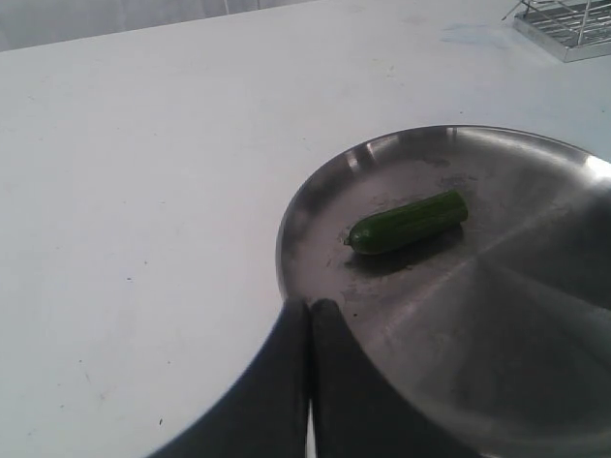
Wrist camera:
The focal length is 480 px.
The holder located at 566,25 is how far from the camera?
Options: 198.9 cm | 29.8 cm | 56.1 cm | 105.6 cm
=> 56.1 cm
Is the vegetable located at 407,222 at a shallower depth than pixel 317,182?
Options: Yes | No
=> Yes
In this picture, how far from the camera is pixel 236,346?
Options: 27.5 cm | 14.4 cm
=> 27.5 cm
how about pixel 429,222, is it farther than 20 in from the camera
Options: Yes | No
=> No
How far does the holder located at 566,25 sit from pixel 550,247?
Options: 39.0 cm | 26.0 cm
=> 39.0 cm
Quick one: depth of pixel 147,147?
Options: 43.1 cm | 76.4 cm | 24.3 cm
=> 43.1 cm
